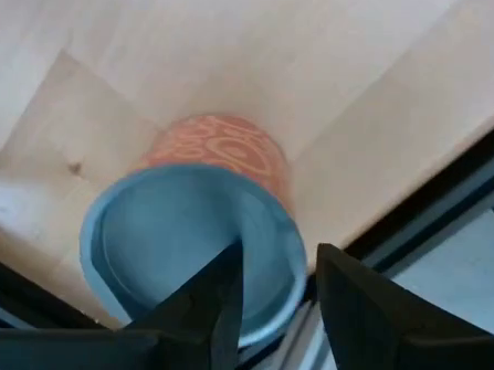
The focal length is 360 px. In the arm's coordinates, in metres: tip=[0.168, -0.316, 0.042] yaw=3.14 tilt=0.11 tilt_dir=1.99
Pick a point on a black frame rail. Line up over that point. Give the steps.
Black frame rail: at (441, 202)
Spot straight below the gripper: (278, 256)
Error right in the image ≈ 0.077 m
Error up in the image ≈ -0.007 m (measured parallel to the ground, though from here the point appears above the landing spot)
Image right, in the arm's axes = (cos(yaw), sin(yaw)) = (cos(3.14), sin(3.14)) = (-1.000, 0.002)
Image up, in the arm's axes = (-sin(yaw), cos(yaw)) = (-0.002, -1.000)
Move = error right × image right + error up × image up = 0.077 × (-1.000, 0.002) + (-0.007) × (-0.002, -1.000) = (-0.077, 0.007) m
Target = tip + move = (0.168, -0.316) + (-0.077, 0.007) = (0.091, -0.309) m
Length of the move = √((-0.077)² + 0.007²) = 0.077 m
Already lined up (within 0.02 m)? 0.077 ≥ 0.02, so no
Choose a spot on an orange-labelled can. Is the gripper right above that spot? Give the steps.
Orange-labelled can: at (209, 202)
Spot straight below the gripper: (278, 256)
Error right in the image ≈ -0.020 m
Error up in the image ≈ 0.017 m
Image right, in the arm's axes = (cos(yaw), sin(yaw)) = (cos(3.14), sin(3.14)) = (-1.000, 0.002)
Image up, in the arm's axes = (-sin(yaw), cos(yaw)) = (-0.002, -1.000)
Move = error right × image right + error up × image up = -0.020 × (-1.000, 0.002) + 0.017 × (-0.002, -1.000) = (0.020, -0.017) m
Target = tip + move = (0.168, -0.316) + (0.020, -0.017) = (0.188, -0.333) m
Length of the move = √(0.020² + (-0.017)²) = 0.026 m
Lined up (within 0.02 m)? 0.026 ≥ 0.02, so no
